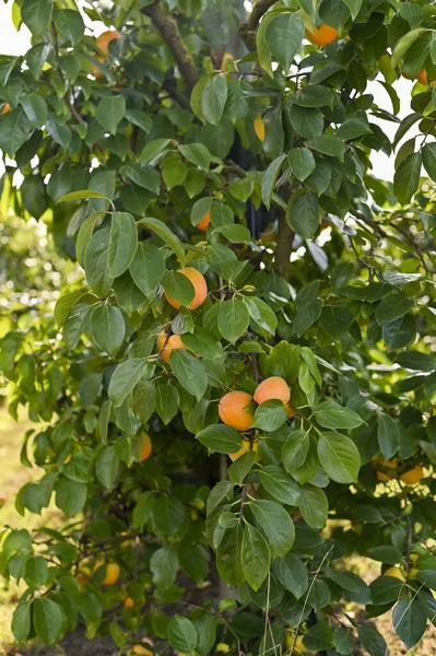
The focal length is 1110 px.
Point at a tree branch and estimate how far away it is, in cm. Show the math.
Position in the image: (283, 247)
Edge pixels: (282, 276), (283, 214)
Size in the image = √((283 − 282)² + (276 − 214)²) = 62 px
Actual size ≈ 13.7 cm
Distance from the camera = focal length × actual size / size in the image = 1110 × 13.7 / 62 = 245.3 cm
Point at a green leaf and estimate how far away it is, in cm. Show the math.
Position in the image: (98, 262)
Edge pixels: (98, 230), (99, 295)
Size in the image = √((99 − 98)² + (295 − 230)²) = 65 px
Actual size ≈ 10.7 cm
Distance from the camera = focal length × actual size / size in the image = 1110 × 10.7 / 65 = 182.7 cm
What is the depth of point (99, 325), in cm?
189.4
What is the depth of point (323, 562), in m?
2.310
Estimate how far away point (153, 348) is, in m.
1.961
